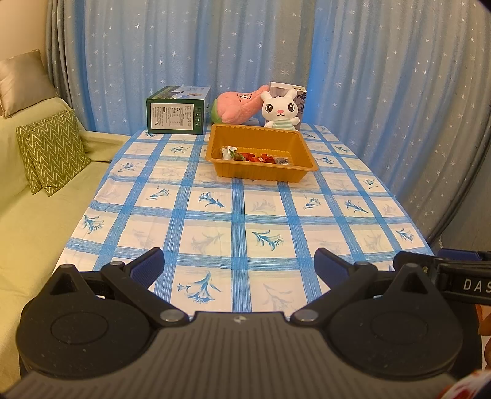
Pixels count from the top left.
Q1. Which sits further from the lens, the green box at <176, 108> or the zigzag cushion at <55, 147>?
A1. The zigzag cushion

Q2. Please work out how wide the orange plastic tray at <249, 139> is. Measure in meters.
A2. 0.274 m

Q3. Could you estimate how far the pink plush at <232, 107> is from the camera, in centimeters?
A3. 78.1 cm

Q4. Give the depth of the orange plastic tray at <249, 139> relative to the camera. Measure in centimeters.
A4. 69.2 cm

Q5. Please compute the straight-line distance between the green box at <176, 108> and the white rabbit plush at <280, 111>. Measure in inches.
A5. 13.7 in

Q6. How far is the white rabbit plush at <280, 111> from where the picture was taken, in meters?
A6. 0.726 m

